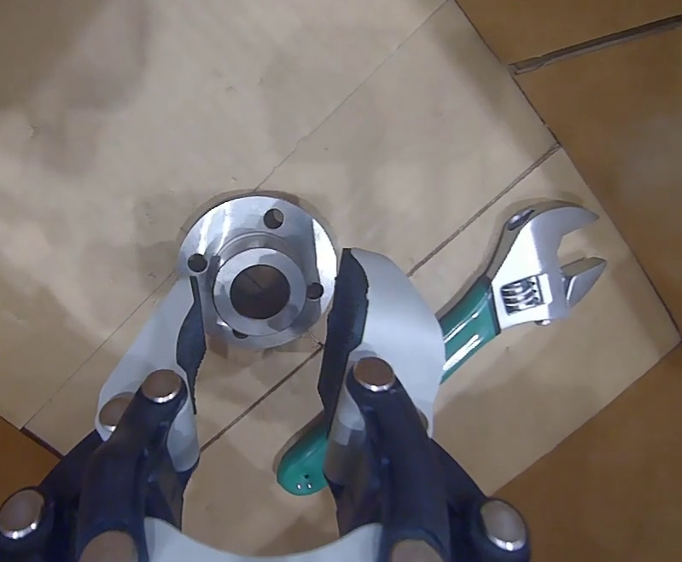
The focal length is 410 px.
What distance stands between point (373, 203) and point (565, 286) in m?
0.078

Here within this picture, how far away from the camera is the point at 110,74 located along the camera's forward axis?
11.8 cm

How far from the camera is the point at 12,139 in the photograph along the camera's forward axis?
0.116 m

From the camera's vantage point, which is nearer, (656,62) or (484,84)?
(656,62)

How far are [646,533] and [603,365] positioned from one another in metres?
0.064

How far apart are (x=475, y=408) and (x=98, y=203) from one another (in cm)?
16.8

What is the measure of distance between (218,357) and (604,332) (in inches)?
6.27

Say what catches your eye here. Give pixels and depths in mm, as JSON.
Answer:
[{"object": "adjustable wrench", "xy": [514, 296], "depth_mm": 159}, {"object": "round steel flange", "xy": [253, 278], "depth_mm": 139}]

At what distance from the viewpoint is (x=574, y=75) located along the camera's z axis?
12.5 cm

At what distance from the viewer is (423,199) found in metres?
0.152

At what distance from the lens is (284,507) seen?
17.8cm

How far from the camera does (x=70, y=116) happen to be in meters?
0.119

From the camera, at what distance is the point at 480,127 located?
0.149m

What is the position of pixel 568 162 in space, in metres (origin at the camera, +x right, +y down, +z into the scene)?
(0.080, -0.042, 0.159)

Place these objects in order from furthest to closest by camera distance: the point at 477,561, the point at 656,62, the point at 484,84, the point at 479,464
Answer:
the point at 479,464 > the point at 484,84 > the point at 656,62 > the point at 477,561

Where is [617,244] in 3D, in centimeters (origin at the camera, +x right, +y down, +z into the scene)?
(10.5, -1.4, 17.2)

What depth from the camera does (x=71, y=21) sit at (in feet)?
0.367
